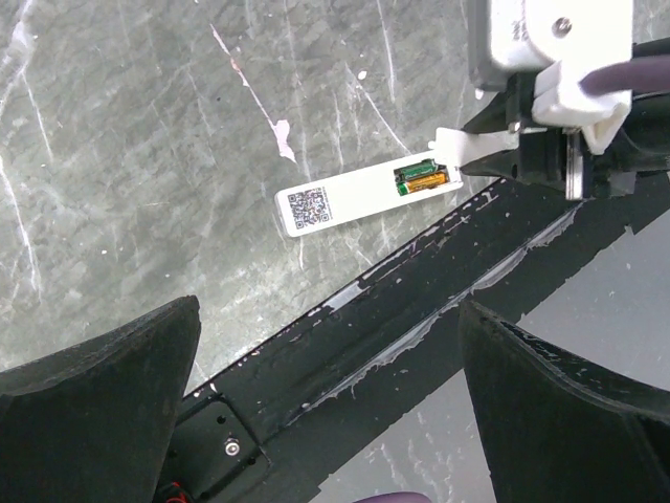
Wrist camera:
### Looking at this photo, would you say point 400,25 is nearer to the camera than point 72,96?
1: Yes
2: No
2

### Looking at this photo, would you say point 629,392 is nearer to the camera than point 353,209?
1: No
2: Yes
2

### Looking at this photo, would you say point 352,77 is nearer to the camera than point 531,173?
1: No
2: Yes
1

